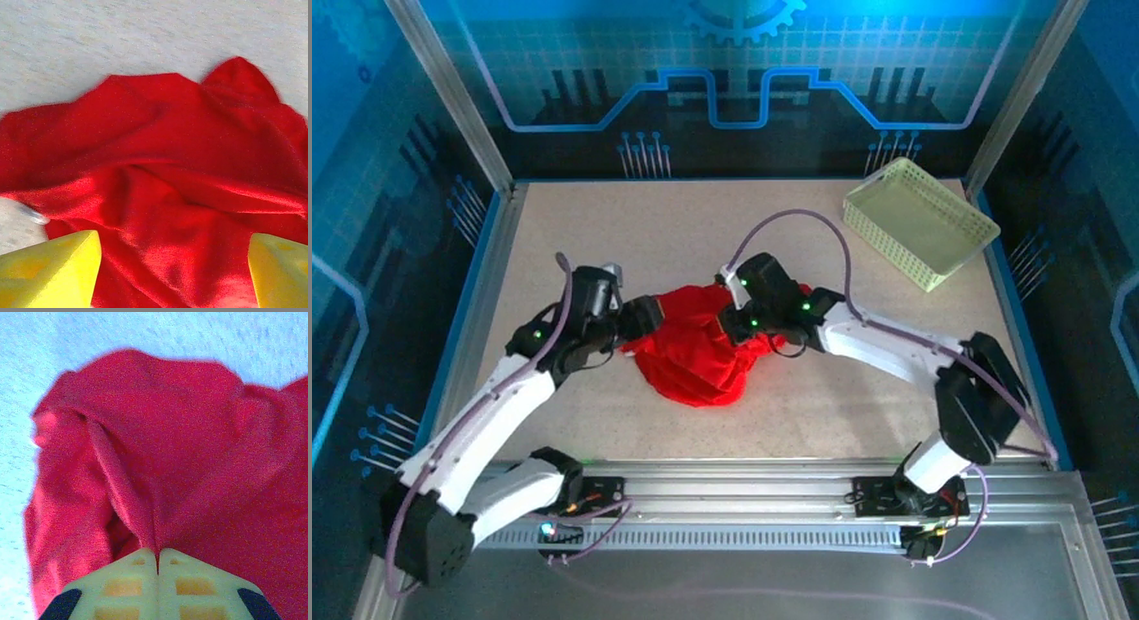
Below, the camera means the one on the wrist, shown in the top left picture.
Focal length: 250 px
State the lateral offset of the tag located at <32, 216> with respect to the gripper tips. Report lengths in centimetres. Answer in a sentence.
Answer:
Laterally, the tag located at <32, 216> lies away from the gripper tips by 12.2 centimetres to the left.
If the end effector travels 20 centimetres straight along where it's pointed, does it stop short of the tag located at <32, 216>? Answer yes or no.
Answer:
No.
